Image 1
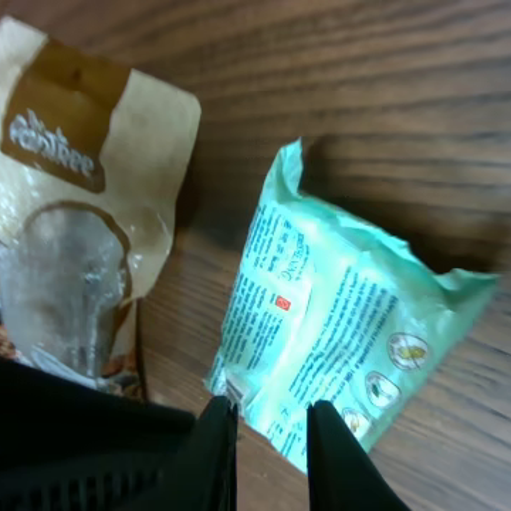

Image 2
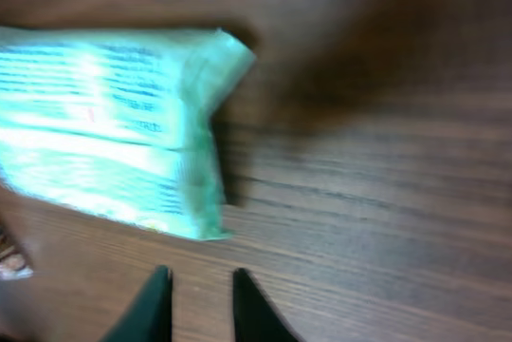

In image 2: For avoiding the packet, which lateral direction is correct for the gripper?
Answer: right
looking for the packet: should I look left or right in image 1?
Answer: right
